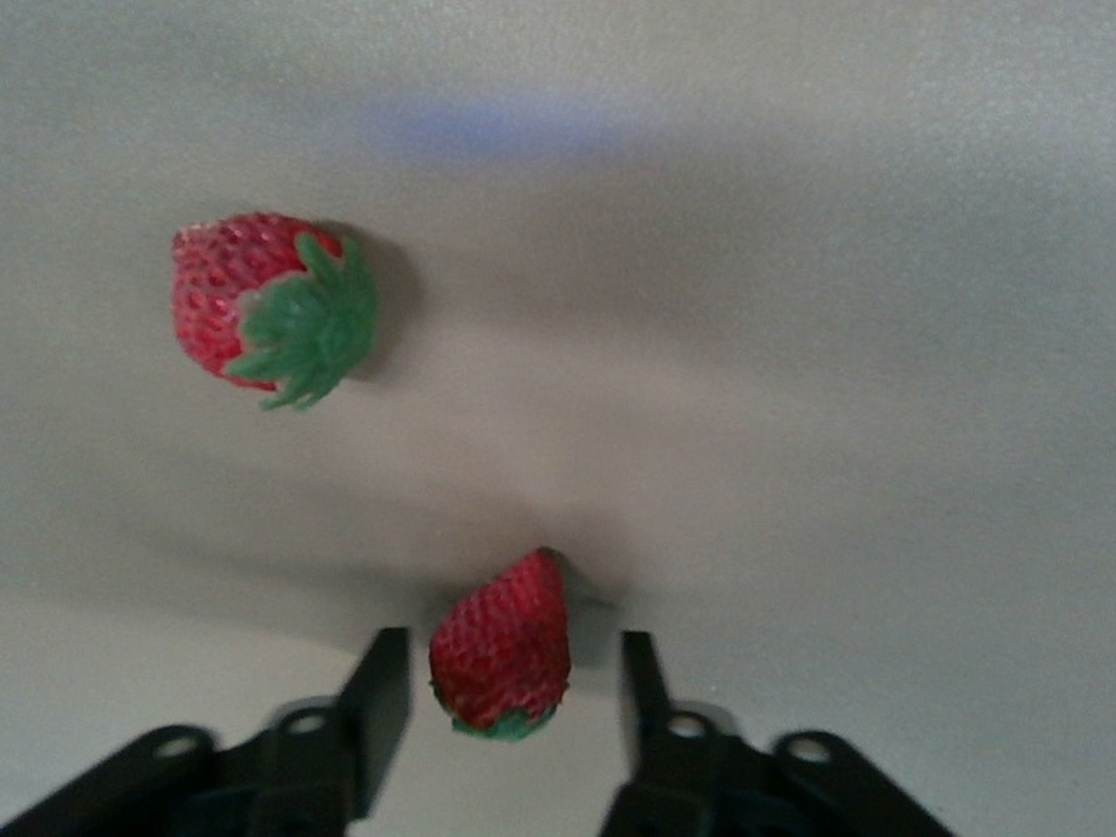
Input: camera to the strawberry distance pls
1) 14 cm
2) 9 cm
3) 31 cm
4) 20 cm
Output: 1) 14 cm
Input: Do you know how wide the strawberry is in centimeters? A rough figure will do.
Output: 3 cm
